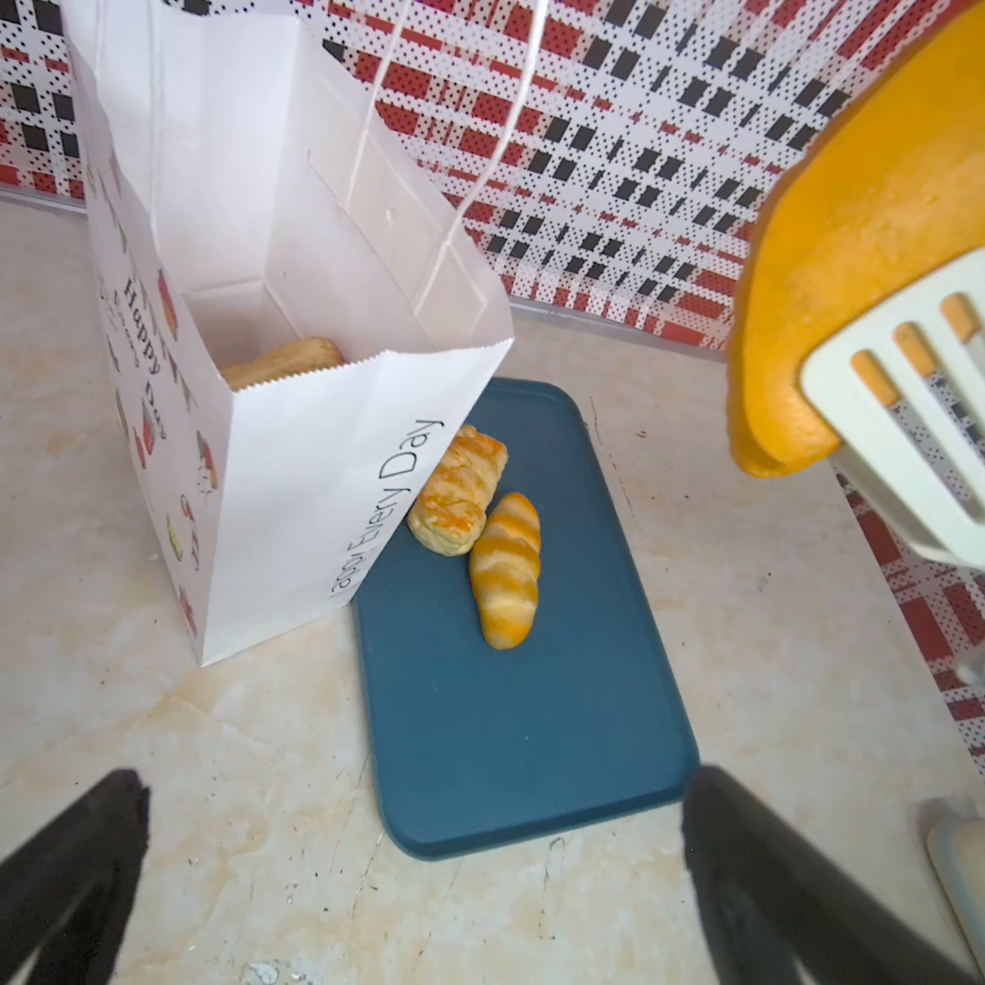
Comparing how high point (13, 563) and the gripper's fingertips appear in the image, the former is higher.
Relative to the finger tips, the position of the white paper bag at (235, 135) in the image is higher.
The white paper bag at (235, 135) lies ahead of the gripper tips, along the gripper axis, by 29.1 cm.
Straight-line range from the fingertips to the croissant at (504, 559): 35.3 cm.
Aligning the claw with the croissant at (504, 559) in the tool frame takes 7.5 cm right and 15.8 cm down.
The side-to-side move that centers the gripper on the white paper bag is 9.4 cm left.
